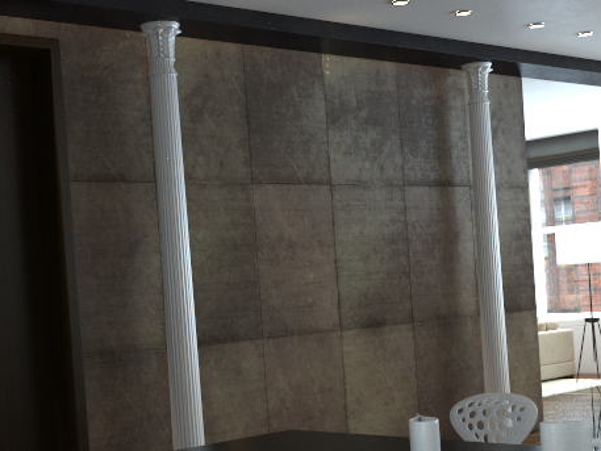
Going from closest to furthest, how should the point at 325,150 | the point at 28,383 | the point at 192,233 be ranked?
the point at 28,383, the point at 192,233, the point at 325,150

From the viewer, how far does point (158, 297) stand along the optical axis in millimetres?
6970

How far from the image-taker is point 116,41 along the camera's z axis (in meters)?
6.93

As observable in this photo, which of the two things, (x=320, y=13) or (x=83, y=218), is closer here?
(x=83, y=218)

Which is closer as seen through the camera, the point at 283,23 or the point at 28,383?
the point at 28,383

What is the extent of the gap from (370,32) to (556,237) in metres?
6.11

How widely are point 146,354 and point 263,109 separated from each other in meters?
1.85

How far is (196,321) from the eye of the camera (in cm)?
715

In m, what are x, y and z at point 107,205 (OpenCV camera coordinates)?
(-1.12, -0.11, 6.77)

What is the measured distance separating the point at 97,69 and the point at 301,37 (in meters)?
1.39

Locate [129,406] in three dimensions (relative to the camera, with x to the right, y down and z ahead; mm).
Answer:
(-1001, 1061, 6754)

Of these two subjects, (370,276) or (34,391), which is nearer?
(34,391)

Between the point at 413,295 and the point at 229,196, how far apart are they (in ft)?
6.04

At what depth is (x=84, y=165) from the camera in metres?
6.69

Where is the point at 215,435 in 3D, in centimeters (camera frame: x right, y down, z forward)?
(-53, 131, 717)

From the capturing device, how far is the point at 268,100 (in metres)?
7.72

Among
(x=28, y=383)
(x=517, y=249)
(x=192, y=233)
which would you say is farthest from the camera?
(x=517, y=249)

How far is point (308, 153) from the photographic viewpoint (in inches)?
312

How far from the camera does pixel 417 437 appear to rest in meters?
3.45

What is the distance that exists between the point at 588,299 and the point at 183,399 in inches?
357

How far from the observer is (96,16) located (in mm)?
6553

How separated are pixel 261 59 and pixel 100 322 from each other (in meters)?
2.13

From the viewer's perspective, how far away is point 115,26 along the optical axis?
22.4 feet
